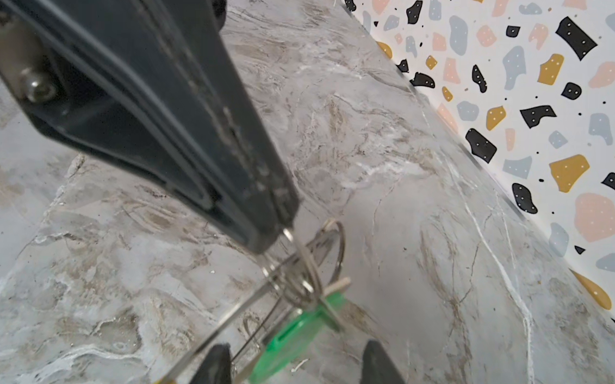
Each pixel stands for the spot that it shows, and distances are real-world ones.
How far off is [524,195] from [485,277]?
0.615 ft

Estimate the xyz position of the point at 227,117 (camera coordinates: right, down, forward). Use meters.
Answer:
(-0.014, -0.013, 0.063)

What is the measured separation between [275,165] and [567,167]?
23.17 inches

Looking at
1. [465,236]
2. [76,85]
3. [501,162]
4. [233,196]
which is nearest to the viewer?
[233,196]

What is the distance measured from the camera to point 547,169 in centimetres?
54.3

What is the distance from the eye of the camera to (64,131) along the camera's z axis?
0.090 m

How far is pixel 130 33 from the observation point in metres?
0.057

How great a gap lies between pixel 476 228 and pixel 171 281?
0.391 metres

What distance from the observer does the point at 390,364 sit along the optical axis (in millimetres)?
87

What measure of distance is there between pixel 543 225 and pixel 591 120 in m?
0.158

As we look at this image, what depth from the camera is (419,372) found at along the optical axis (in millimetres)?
374

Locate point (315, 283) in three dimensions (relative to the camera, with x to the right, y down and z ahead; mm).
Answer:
(2, 19, 86)

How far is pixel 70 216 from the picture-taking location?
339mm

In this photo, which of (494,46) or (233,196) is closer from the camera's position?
(233,196)

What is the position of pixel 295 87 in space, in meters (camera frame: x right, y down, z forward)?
(-0.019, -0.151, 0.546)

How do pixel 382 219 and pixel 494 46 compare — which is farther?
pixel 494 46

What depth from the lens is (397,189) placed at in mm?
499

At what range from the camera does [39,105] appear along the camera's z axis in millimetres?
89

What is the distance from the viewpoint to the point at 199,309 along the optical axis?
1.099ft

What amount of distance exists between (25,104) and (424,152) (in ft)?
1.754

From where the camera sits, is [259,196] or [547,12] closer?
[259,196]

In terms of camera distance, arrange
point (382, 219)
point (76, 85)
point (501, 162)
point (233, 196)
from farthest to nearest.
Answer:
point (501, 162), point (382, 219), point (76, 85), point (233, 196)

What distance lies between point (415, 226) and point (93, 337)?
14.10 inches
